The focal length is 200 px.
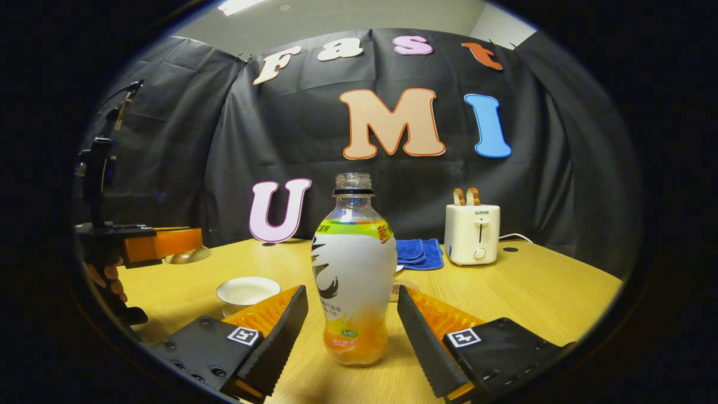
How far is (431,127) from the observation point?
0.61 metres

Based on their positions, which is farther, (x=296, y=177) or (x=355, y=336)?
(x=296, y=177)

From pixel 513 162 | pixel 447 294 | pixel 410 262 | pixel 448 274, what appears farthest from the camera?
pixel 513 162

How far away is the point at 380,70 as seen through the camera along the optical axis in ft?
2.13

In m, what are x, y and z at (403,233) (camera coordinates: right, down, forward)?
(0.165, 0.133, 0.677)

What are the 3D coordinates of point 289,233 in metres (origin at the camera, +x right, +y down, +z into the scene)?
(-0.277, 0.140, 0.707)

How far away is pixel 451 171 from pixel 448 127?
19.1cm

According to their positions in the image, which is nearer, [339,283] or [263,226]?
[339,283]

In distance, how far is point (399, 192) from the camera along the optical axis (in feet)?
2.18

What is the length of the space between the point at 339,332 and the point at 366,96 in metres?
0.81

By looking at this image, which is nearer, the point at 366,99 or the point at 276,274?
the point at 276,274

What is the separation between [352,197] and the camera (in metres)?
0.13

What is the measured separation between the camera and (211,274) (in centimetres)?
36.2

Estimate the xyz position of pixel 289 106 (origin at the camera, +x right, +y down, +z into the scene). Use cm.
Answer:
(-32.8, -51.5, 74.9)

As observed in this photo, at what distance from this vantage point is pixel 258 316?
0.275 feet

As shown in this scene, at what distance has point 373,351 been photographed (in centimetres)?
11.4

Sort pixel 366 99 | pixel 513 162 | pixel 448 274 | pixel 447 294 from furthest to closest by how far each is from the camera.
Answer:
pixel 366 99 → pixel 513 162 → pixel 448 274 → pixel 447 294

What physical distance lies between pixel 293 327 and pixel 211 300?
304 mm

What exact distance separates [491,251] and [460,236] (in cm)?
9.8

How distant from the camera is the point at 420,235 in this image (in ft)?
2.16

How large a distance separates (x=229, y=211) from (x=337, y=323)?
3.252 ft

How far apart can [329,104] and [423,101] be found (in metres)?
0.38

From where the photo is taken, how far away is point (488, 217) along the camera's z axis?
0.37m
